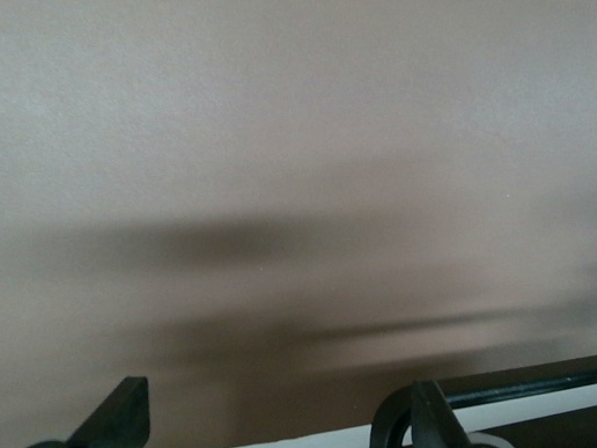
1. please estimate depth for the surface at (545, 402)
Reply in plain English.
Relative to the camera, the surface at (545, 402) sits at a depth of 8.3 inches.
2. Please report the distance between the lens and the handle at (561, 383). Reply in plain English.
In camera coordinates, the handle at (561, 383) has a depth of 7.4 inches.
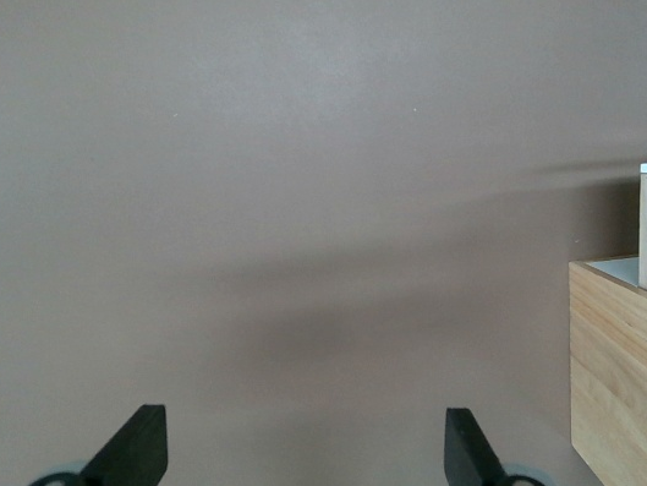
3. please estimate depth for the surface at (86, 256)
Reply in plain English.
Relative to the camera, the surface at (86, 256) sits at a depth of 22.6 inches.
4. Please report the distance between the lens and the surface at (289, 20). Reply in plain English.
In camera coordinates, the surface at (289, 20) has a depth of 20.4 inches.
